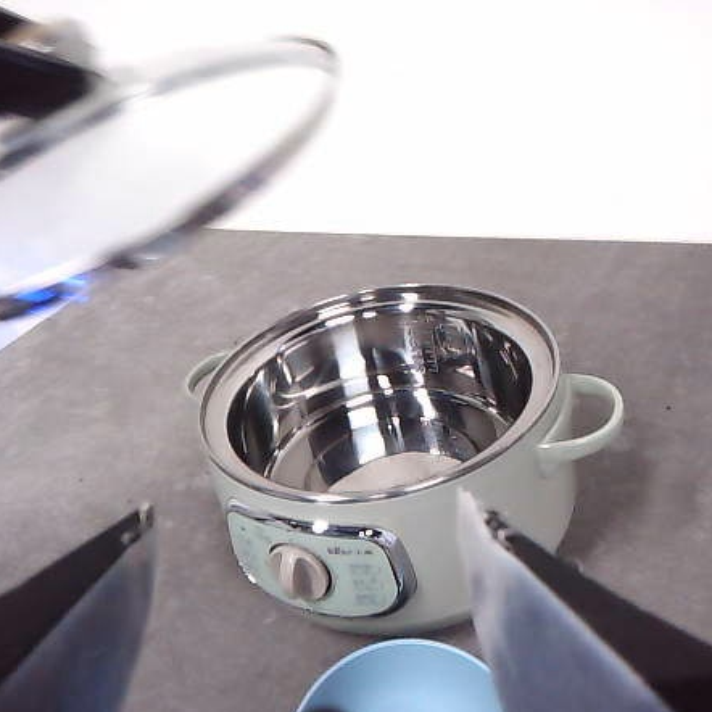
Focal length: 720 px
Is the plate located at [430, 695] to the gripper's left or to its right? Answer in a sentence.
Pretty sure it's right.
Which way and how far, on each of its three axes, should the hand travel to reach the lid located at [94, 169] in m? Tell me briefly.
0.088 metres to the left, 0.047 metres up and 0.190 metres forward.
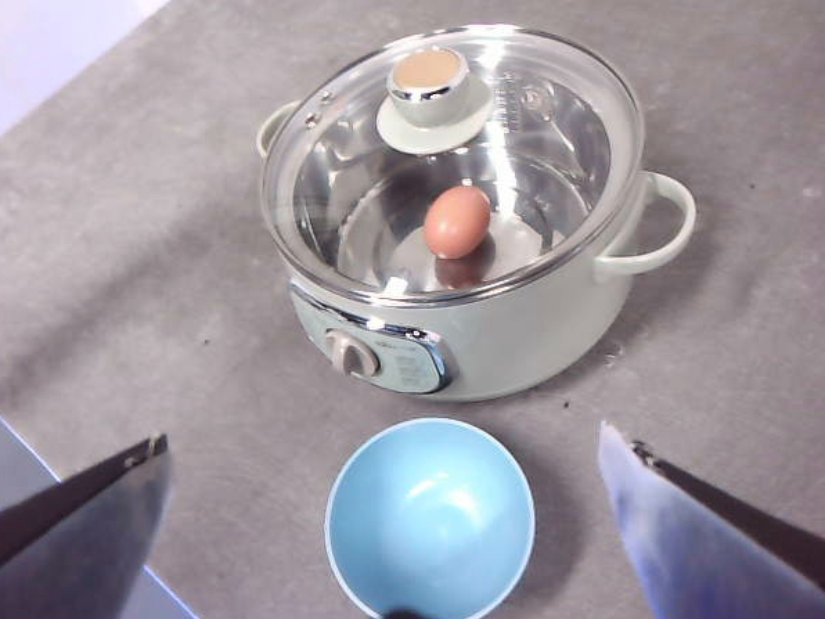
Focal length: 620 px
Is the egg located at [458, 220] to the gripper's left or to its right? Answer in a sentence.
Pretty sure it's right.
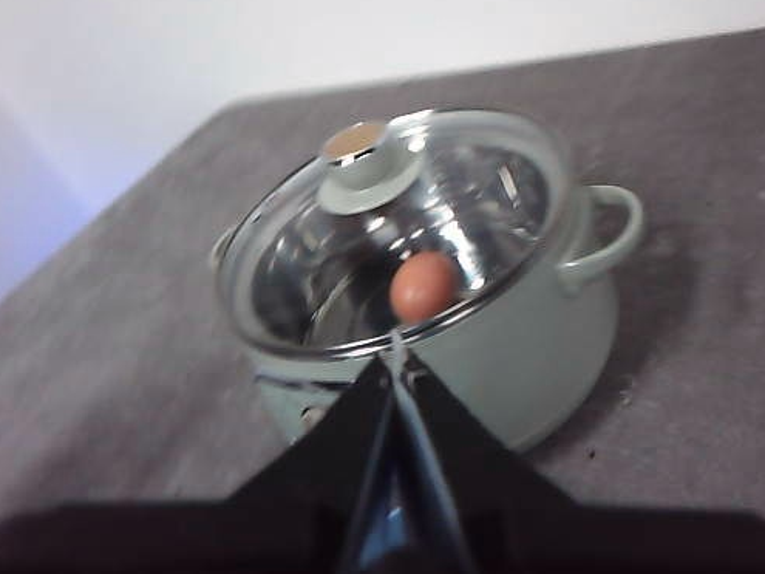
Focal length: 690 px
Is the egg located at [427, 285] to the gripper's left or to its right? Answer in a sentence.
Pretty sure it's right.
